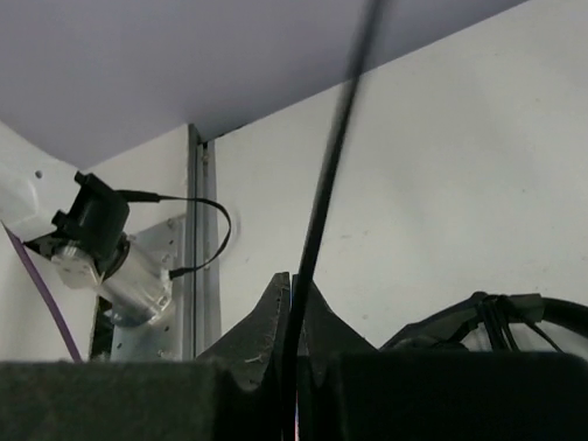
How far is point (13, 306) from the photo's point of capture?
0.622 meters

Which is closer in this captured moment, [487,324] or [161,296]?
[487,324]

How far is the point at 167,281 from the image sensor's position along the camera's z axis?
50.7cm

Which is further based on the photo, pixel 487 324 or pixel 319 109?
pixel 319 109

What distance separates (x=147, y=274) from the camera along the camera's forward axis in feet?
1.583

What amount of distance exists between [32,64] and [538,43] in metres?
0.650

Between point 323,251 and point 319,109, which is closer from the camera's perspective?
point 323,251

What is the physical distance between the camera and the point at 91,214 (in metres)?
0.407

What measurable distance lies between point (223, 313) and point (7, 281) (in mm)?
387

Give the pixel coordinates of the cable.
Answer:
[342,126]

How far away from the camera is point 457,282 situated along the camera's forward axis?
1.312ft

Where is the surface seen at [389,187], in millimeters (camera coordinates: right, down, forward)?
(102, -36, 494)

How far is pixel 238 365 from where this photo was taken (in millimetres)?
76

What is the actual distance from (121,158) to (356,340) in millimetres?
713

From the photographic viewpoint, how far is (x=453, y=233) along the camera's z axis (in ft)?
1.412

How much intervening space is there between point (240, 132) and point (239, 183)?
105 millimetres

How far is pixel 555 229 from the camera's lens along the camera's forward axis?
1.289ft

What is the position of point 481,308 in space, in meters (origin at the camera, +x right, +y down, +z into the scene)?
(0.139, 0.065, 0.340)
